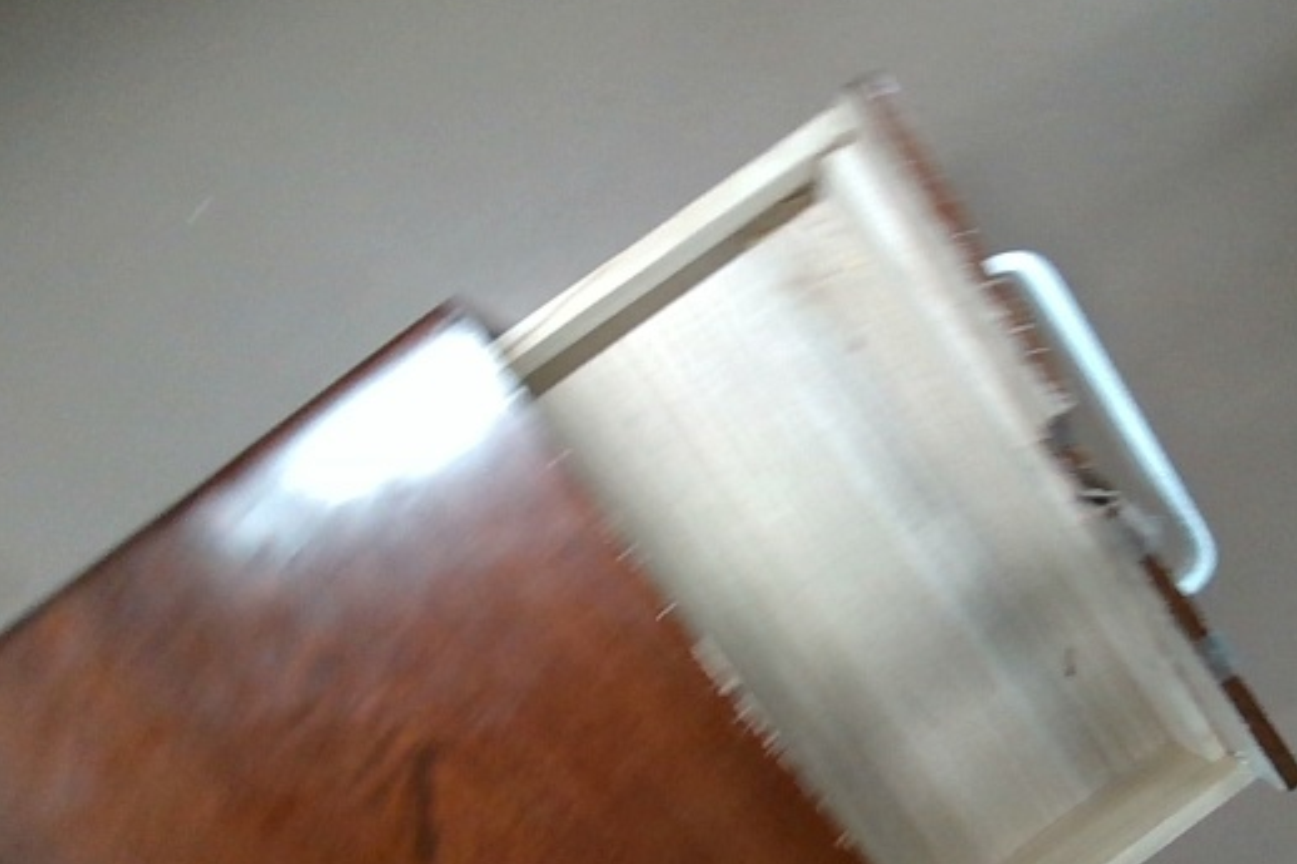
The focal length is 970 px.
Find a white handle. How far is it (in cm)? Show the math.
Position in the image: (1065, 326)
Endpoints: (1012, 253), (1209, 581)
Size in the image = sqrt((1209 - 1012)**2 + (581 - 253)**2) = 383 px
Physical size ~ 15.8 cm
Depth = focal length * physical size / size in the image = 970 * 15.8 / 383 = 40.0 cm
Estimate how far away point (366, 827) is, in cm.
33.9
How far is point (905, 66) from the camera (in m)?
0.512
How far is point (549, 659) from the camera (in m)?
0.334
